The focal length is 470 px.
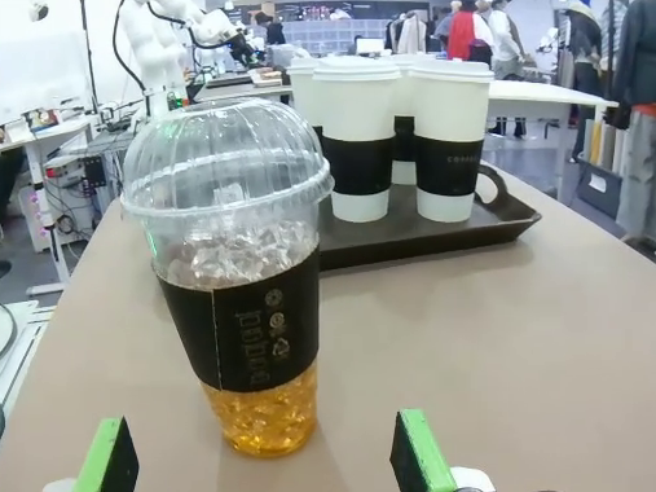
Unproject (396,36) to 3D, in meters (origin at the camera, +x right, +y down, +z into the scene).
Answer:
(0.956, -2.896, 6.022)

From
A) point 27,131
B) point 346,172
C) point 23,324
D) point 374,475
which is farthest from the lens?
point 27,131

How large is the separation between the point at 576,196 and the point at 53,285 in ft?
11.59

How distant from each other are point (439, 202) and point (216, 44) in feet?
6.48

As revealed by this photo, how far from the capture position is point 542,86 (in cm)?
215.0

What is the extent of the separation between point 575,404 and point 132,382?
0.29 meters

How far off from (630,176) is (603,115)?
27.31 inches

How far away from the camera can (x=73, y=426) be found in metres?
0.25

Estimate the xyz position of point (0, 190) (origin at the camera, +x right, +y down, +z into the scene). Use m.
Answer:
(-1.752, -0.329, 2.085)

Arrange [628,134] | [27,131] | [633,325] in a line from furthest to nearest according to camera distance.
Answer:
[628,134] > [27,131] > [633,325]

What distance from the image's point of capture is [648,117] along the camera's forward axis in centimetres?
213.4

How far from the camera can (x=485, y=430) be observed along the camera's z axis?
243 millimetres

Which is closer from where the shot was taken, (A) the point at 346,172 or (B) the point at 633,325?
(B) the point at 633,325

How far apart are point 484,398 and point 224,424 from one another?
0.16 meters

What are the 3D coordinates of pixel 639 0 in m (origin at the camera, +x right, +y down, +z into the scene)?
(1.715, -1.382, 1.921)

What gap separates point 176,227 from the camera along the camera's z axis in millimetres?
162

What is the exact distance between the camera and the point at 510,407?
25.8 cm

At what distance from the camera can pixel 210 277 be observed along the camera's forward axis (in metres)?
0.18

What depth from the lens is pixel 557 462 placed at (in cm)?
21.5

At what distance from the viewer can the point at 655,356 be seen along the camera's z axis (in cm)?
28.4

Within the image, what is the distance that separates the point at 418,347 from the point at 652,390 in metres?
0.17

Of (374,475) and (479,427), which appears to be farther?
(479,427)

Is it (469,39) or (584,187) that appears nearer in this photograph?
(584,187)
